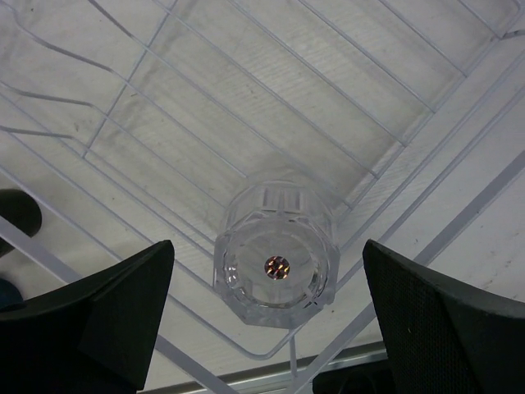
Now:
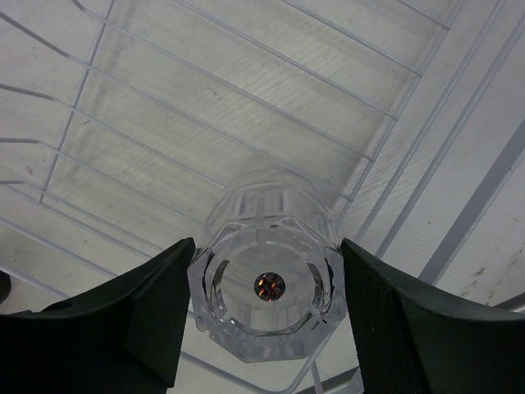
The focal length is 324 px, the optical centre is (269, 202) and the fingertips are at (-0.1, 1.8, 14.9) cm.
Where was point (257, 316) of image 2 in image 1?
[257, 290]
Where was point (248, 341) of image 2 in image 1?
[251, 307]
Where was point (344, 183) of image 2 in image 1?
[348, 192]
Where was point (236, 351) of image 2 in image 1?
[241, 314]
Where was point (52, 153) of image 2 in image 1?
[100, 117]
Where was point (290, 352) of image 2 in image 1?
[279, 323]
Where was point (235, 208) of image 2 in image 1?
[259, 199]
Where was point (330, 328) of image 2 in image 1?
[317, 309]
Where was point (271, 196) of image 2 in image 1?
[289, 194]
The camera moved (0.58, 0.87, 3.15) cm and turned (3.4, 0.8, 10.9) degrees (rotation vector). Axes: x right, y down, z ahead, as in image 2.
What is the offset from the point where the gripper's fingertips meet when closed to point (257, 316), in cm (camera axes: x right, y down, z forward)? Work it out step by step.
Match in image 1: (257, 290)
Lens distortion: small
Without the rotation = (257, 290) rotated by (-3.4, -0.8, -10.9) degrees = (271, 312)
Shift in x = 271 - 257 = 14 px
Pixels from centre = 271 - 269 = 2 px
Depth = (focal length * move right - pixels from centre * move ahead) / shift = (324 * 0.58 - 2 * 3.15) / 14 = (187.92 - 6.3) / 14 = 181.62 / 14 = 13.0 cm
Right of the camera = (x - centre x) * depth / focal length = (257 - 269) * 13.0 / 324 = -0.5 cm
Down from the camera = (y - centre y) * depth / focal length = (316 - 202) * 13.0 / 324 = 4.6 cm
From the fingertips = (right, down, depth) - fingertips = (-0.5, 4.6, 13.0) - (-0.1, 1.8, 14.9) = (-0.4, 2.8, -1.9) cm
Between the fingers? maybe
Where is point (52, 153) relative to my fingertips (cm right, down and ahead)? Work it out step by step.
Match in image 1: (100, 117)
Lens distortion: small
Without the rotation = (100, 117) rotated by (-3.4, -0.8, -10.9) degrees = (85, 170)
Shift in x = 85 - 52 = 33 px
Pixels from centre = 85 - 269 = -184 px
Depth = (focal length * move right - pixels from centre * move ahead) / shift = (324 * 0.58 - (-184) * 3.15) / 33 = (187.92 - (-579.6)) / 33 = 767.52 / 33 = 23.3 cm
Right of the camera: about -15.9 cm
Down from the camera: about -3.5 cm
From the fingertips = (right, down, depth) - fingertips = (-15.9, -3.5, 23.3) - (-0.1, 1.8, 14.9) = (-15.8, -5.3, 8.4) cm
Between the fingers? no
